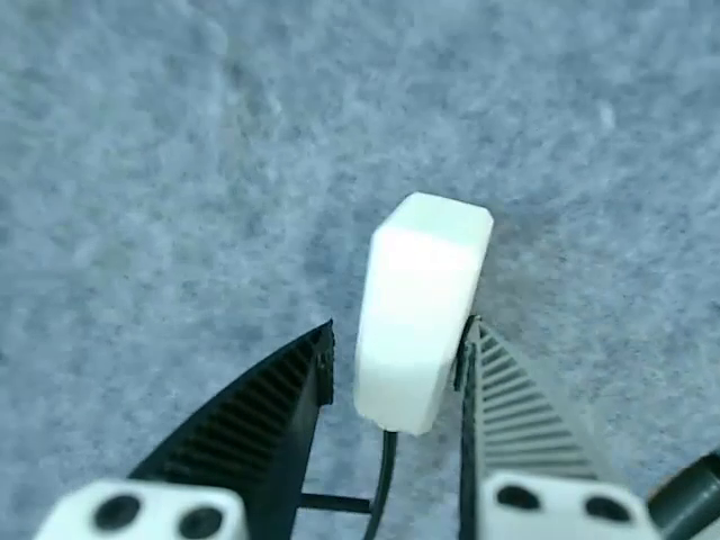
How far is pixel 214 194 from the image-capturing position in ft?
0.379

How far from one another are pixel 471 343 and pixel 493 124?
49mm

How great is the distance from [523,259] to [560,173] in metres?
0.022

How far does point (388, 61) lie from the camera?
104 mm

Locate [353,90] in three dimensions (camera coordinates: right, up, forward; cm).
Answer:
(-0.1, 3.8, 10.6)

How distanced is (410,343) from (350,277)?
25 millimetres

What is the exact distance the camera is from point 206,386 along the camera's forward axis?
5.58 inches

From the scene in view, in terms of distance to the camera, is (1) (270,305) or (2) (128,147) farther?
(1) (270,305)

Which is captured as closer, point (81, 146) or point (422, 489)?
point (81, 146)

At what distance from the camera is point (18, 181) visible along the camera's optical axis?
11.2 cm

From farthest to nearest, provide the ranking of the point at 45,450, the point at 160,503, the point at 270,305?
the point at 45,450
the point at 270,305
the point at 160,503

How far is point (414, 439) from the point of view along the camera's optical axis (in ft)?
0.508

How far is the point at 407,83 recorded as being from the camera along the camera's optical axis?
106 millimetres

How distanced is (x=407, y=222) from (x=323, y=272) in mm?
30

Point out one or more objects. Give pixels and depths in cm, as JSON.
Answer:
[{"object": "white corded block", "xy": [422, 293], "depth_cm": 10.6}]

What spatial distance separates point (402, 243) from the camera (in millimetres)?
103

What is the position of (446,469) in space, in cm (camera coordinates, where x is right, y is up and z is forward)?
(2.8, -6.2, 16.2)

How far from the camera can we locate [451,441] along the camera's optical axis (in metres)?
0.156
